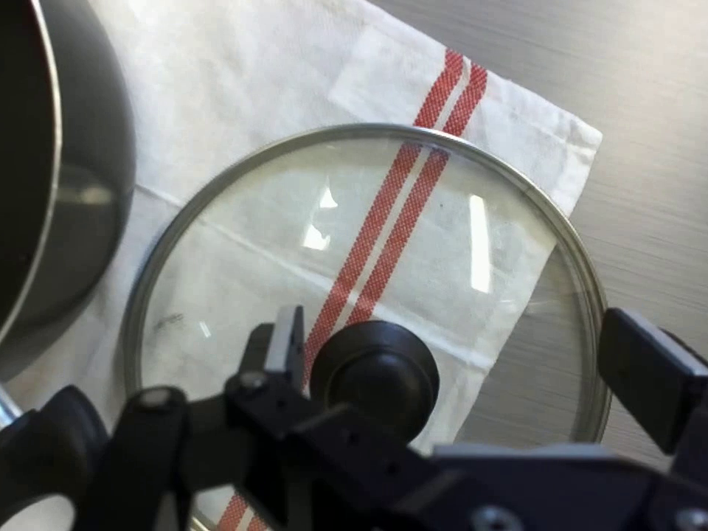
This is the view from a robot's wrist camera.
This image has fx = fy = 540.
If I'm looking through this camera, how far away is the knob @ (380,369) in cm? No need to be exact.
Measured from the camera, the knob @ (380,369) is 23 centimeters away.
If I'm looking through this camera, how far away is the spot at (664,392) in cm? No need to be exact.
Measured from the camera, the spot at (664,392) is 13 centimeters away.
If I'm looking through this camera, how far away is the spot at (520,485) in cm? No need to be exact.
Measured from the camera, the spot at (520,485) is 9 centimeters away.
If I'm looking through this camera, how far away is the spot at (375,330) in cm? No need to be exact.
Measured from the camera, the spot at (375,330) is 25 centimeters away.
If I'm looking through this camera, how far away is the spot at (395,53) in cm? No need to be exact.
Measured from the camera, the spot at (395,53) is 27 centimeters away.
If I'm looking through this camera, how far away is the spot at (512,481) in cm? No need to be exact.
Measured from the camera, the spot at (512,481) is 9 centimeters away.
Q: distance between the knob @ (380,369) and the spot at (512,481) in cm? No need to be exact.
Measured in 3D, the distance from the knob @ (380,369) to the spot at (512,481) is 14 centimeters.
